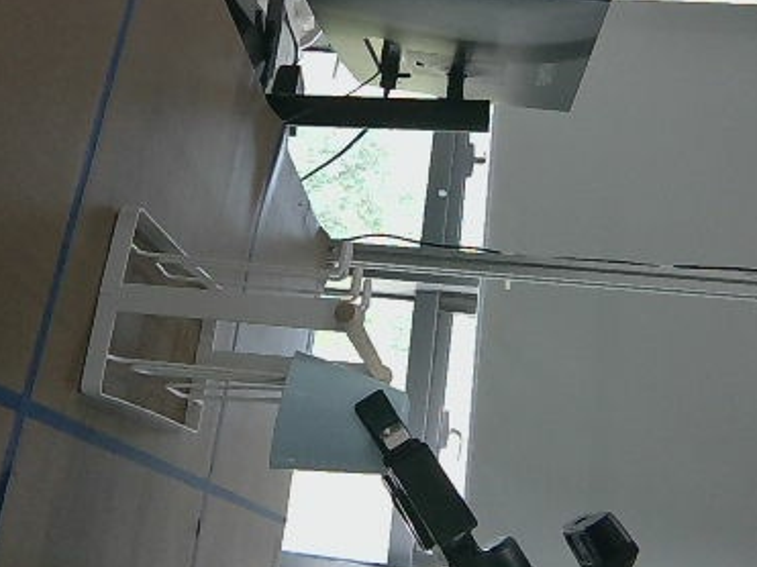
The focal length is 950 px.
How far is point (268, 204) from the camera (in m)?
1.055
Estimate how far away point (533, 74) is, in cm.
116.6
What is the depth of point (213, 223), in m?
0.868
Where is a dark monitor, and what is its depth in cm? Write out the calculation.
Location: (502, 41)
Edges: (317, 20), (590, 51)
Size in pixels = √((590 - 317)² + (51 - 20)²) = 275 px
Actual size ≈ 31.2 cm
Distance = focal length · actual size / size in pixels = 950 · 31.2 / 275 = 107.8 cm
